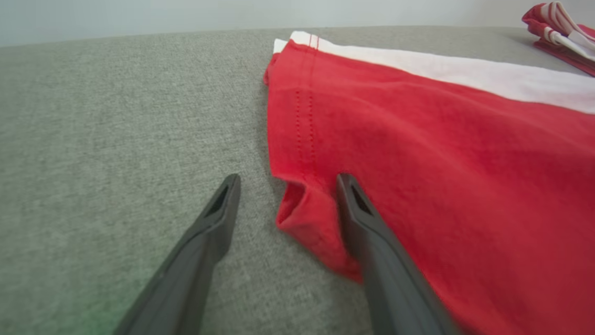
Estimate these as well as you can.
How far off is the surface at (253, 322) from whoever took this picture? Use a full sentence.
The surface at (253, 322) has a depth from the camera of 70 mm.
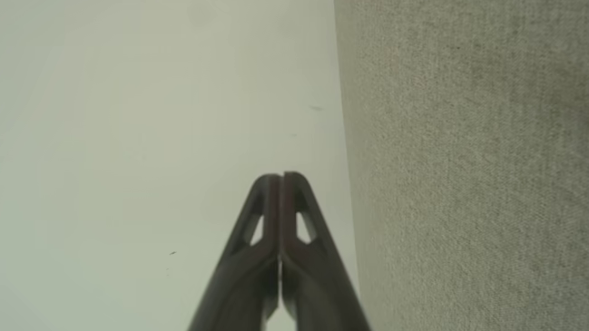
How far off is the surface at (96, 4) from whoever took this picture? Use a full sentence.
The surface at (96, 4) has a depth from the camera of 487 mm.
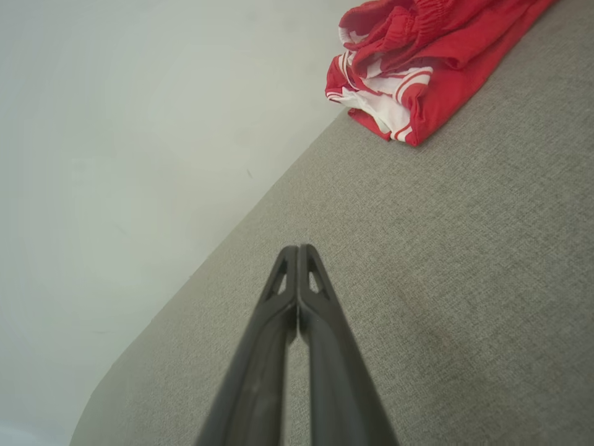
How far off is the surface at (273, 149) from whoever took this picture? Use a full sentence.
The surface at (273, 149) has a depth from the camera of 585 mm.
